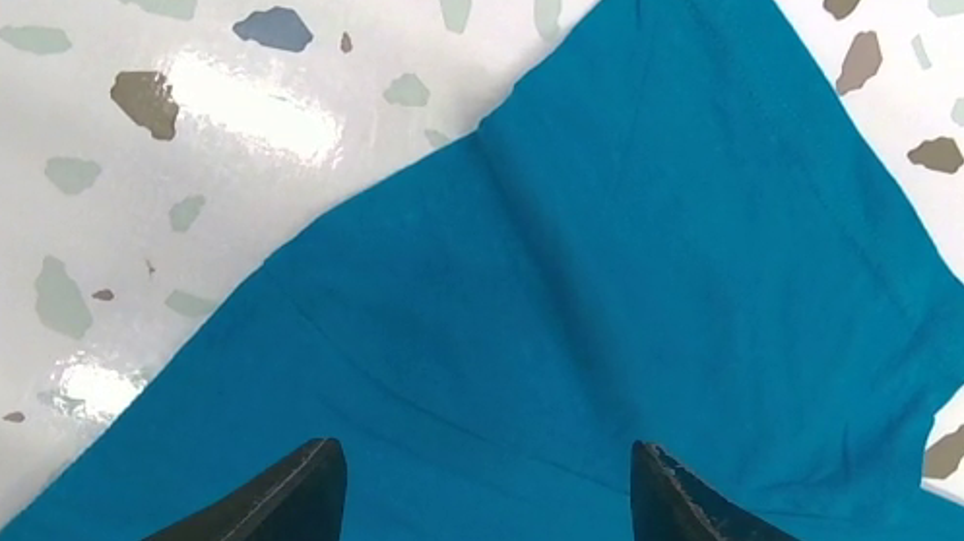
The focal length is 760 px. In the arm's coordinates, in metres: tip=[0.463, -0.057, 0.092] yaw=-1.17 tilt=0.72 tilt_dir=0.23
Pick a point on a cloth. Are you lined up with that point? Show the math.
Cloth: pixel (666, 251)
Spot straight below the gripper: (457, 379)
Error right in the image ≈ 0.063 m
Error up in the image ≈ 0.038 m
Image right, in the arm's axes = (cos(yaw), sin(yaw)) = (cos(-1.17), sin(-1.17)) = (0.390, -0.921)
Image up, in the arm's axes = (-sin(yaw), cos(yaw)) = (0.921, 0.390)
Move = error right · image right + error up · image up = 0.063 · (0.390, -0.921) + 0.038 · (0.921, 0.390) = (0.060, -0.043) m
Target = tip + move = (0.463, -0.057) + (0.060, -0.043) = (0.523, -0.100) m
Length of the move = √(0.060² + (-0.043)²) = 0.074 m
Lined up (within 0.02 m)? 0.074 ≥ 0.02, so no
